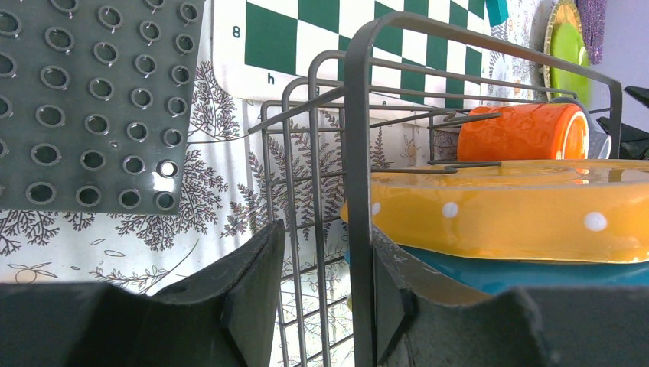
**Question:** Pixel (314, 298) or pixel (493, 115), farther from camera? Tell me briefly.
**Answer:** Of pixel (314, 298) and pixel (493, 115), the camera is farther from pixel (493, 115).

**Question:** Which has more distance from the camera: pixel (334, 242) or pixel (148, 132)? Tell me briefly.
**Answer:** Depth comparison of pixel (148, 132) and pixel (334, 242): the farther is pixel (334, 242).

**Question:** Please verify whether the lens is less than 8 inches from pixel (516, 152).
**Answer:** No.

**Question:** Which is the far one, pixel (409, 45) or pixel (148, 291)? Tell me briefly.
**Answer:** In this photo, of pixel (409, 45) and pixel (148, 291), the more distant one is pixel (409, 45).

**Question:** Measure how far pixel (148, 132) and pixel (148, 291) are from each other. I need it in inches. Tell me briefly.
**Answer:** The straight-line distance between pixel (148, 132) and pixel (148, 291) is 3.3 inches.

**Question:** how far is pixel (334, 242) from pixel (409, 45) in real life
I need it in inches. Tell me briefly.
**Answer:** A string stretched from pixel (409, 45) to pixel (334, 242) would measure 7.4 inches.

